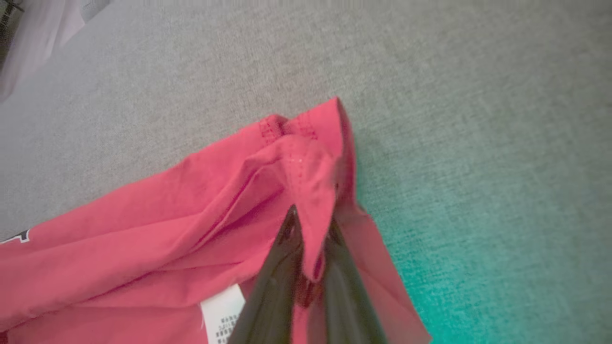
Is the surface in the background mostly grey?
Yes
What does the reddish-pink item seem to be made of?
Soft fabric
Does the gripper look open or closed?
Nearly closed, pinching fabric
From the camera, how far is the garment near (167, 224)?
116 millimeters
